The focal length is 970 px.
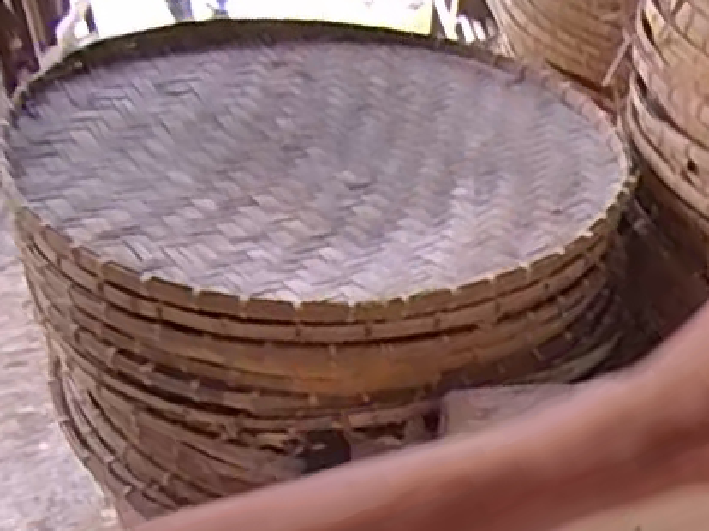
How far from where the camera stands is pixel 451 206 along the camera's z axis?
1.097 metres

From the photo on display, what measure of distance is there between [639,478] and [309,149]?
956mm

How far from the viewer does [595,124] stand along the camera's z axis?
121.7 centimetres

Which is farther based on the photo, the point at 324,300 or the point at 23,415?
the point at 23,415

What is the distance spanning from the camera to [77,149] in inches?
43.22

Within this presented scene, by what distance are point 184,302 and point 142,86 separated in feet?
1.441

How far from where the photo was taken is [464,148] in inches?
47.67

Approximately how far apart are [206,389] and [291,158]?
353 mm

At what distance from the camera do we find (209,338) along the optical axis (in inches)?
35.70

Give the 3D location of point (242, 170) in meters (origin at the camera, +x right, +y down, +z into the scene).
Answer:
(-0.130, -0.110, 1.130)

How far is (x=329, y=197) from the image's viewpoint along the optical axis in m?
1.117

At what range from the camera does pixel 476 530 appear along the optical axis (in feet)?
0.984

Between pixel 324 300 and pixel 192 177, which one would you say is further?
pixel 192 177

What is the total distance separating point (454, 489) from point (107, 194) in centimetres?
81.5

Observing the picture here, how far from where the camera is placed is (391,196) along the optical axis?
1129mm

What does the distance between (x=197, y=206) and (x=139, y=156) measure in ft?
0.399

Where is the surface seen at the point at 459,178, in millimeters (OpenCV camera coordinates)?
(125, -103, 1147)

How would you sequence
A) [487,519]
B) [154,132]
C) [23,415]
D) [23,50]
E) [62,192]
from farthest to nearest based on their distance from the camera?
[23,50] > [23,415] > [154,132] > [62,192] > [487,519]

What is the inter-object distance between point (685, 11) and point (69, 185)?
2.310 ft

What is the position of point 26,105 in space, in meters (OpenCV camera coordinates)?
(-0.380, -0.186, 1.140)

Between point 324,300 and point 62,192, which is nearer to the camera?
point 324,300

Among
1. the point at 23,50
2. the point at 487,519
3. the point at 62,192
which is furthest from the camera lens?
the point at 23,50

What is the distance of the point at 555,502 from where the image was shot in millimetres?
286
